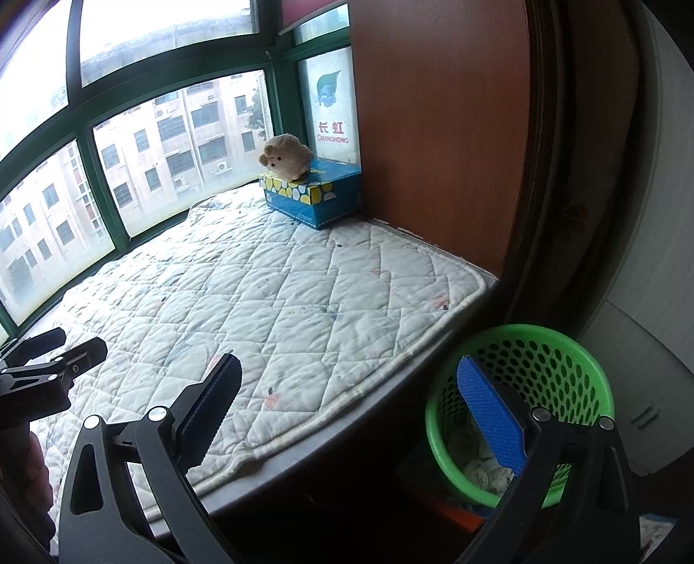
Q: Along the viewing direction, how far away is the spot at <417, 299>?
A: 339 millimetres
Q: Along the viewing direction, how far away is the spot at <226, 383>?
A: 94 millimetres
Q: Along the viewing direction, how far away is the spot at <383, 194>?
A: 473 millimetres
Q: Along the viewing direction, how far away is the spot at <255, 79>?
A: 650 millimetres
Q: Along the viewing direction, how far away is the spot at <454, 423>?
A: 421 millimetres
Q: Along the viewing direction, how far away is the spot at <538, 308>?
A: 633 millimetres
